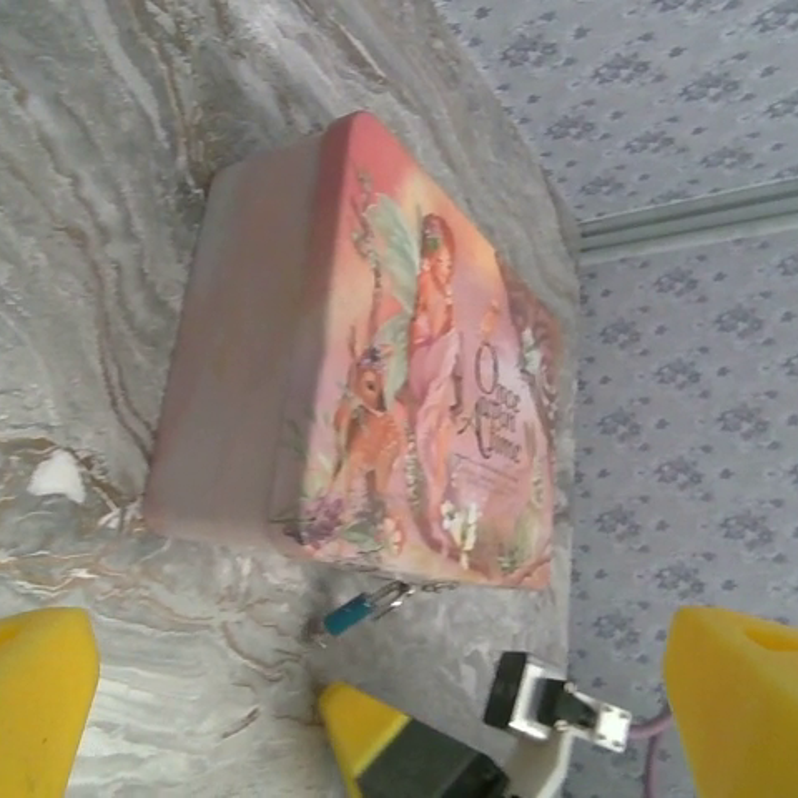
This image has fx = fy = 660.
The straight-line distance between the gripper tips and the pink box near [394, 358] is 18.3 centimeters.
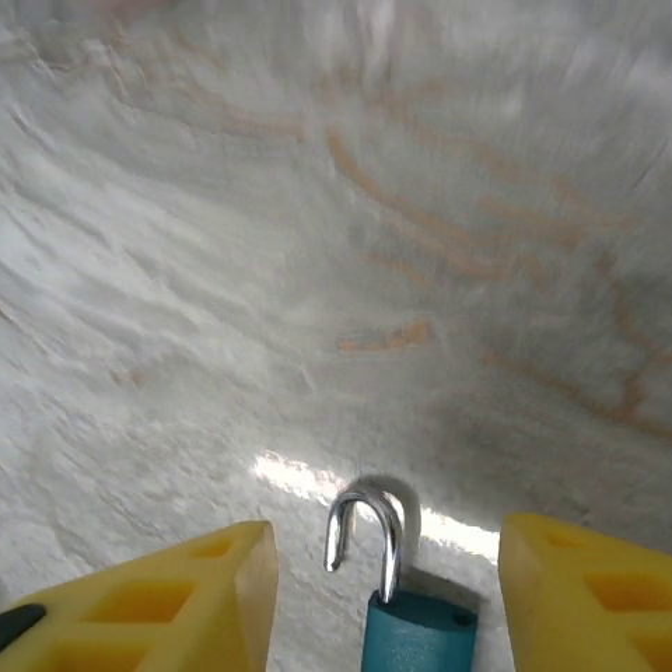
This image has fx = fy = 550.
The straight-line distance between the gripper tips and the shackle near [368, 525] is 4.0 centimeters.
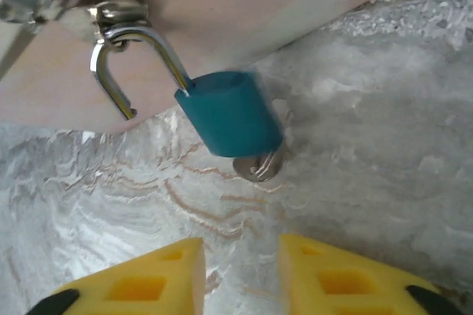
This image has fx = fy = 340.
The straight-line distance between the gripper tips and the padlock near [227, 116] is 3.8 centimeters.
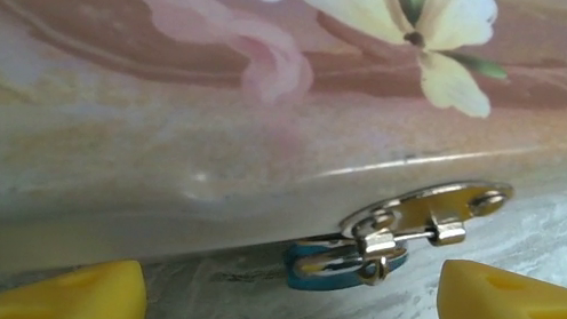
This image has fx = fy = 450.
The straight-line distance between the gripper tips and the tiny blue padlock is 1.5 centimeters.
